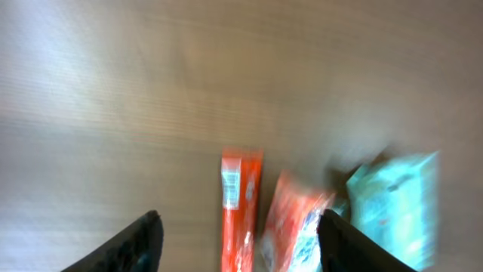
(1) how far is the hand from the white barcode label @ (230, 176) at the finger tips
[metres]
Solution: Something like 0.112 m.
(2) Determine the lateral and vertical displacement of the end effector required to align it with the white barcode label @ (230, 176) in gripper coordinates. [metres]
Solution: The sideways and vertical offset from the gripper's axis to the white barcode label @ (230, 176) is 0.009 m to the left and 0.049 m down.
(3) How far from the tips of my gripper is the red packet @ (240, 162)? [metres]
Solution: The fingertips are 0.114 m from the red packet @ (240, 162).
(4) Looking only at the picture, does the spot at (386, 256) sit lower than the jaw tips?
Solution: Yes.
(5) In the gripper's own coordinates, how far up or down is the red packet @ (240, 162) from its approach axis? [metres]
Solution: The gripper's vertical error to the red packet @ (240, 162), expressed in its own frame, is 0.039 m down.
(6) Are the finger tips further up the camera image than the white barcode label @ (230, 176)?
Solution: No.
